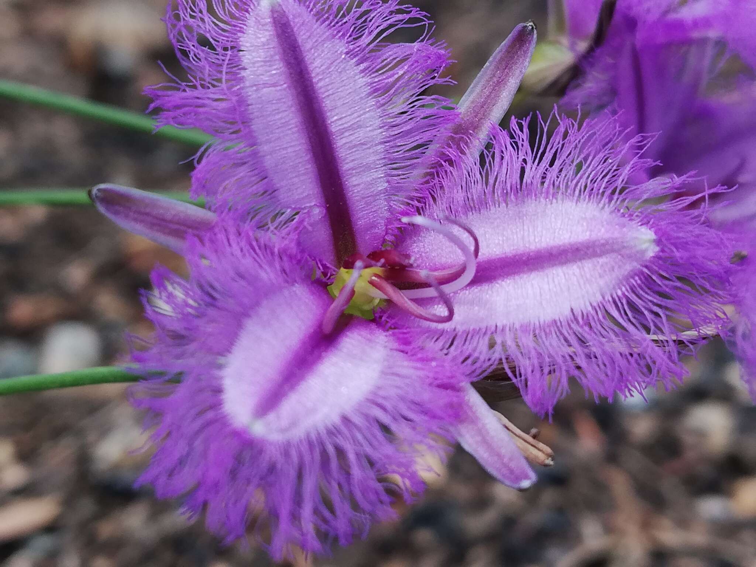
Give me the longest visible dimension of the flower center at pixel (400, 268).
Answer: 0.010 meters
